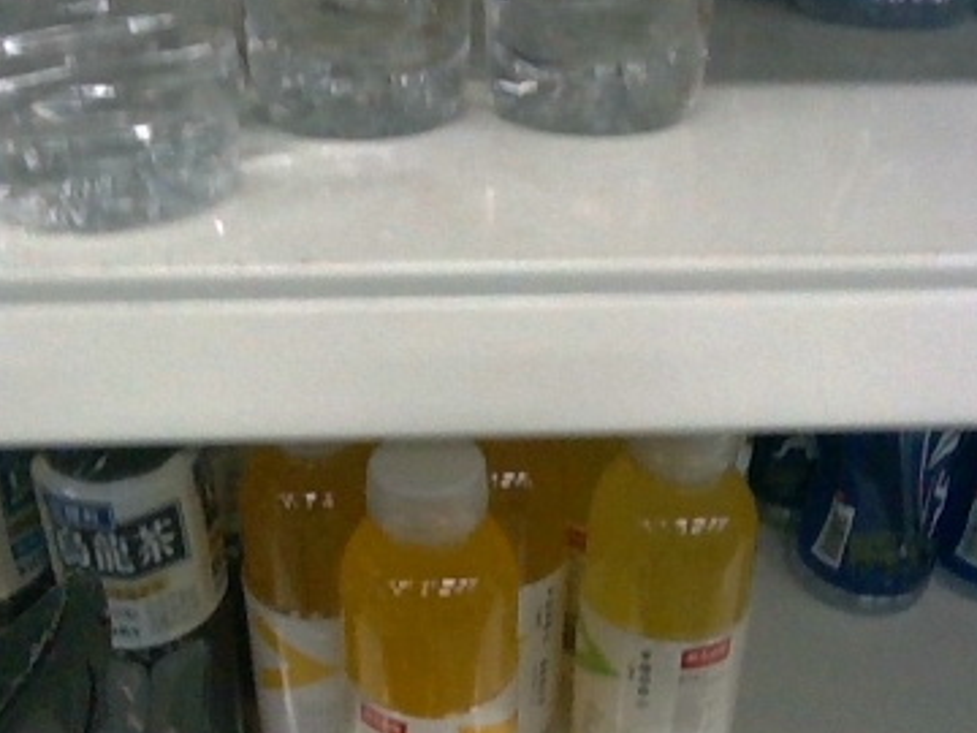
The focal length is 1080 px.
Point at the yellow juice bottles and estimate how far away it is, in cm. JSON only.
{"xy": [432, 682], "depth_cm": 36.6}
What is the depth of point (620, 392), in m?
0.225
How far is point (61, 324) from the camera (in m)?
0.218
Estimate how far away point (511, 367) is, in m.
0.224
